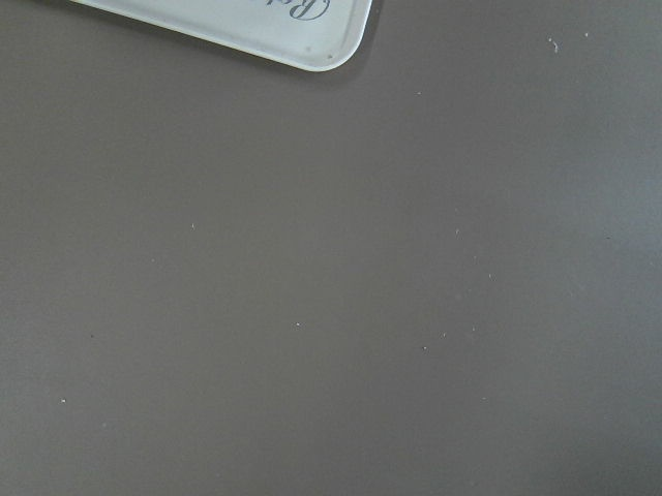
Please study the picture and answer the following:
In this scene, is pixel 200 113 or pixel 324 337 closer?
pixel 200 113

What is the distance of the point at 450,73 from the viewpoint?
370 mm

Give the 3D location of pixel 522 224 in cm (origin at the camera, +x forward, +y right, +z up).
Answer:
(39.2, 15.6, 2.1)

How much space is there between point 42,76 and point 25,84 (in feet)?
0.05

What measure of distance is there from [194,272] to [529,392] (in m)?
0.30

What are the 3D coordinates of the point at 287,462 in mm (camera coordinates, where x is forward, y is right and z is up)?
(412, -38, -182)

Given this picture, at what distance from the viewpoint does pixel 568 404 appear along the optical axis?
0.42m

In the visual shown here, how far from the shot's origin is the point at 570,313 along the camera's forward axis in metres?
0.41

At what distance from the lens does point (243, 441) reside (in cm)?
40.7

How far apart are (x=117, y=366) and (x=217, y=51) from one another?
10.22 inches

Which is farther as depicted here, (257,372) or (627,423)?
(627,423)

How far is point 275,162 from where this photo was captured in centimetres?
37.2

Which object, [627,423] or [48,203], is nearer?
[48,203]

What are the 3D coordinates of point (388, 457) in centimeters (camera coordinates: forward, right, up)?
(41.8, 4.9, -17.9)

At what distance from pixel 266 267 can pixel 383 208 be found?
0.10m

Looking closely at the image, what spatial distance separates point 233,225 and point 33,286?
0.16 m

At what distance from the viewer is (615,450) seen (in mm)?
431

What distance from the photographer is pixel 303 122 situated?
14.51 inches

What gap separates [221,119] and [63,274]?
17.3 cm

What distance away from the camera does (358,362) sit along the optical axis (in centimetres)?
40.2

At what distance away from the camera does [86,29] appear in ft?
1.14
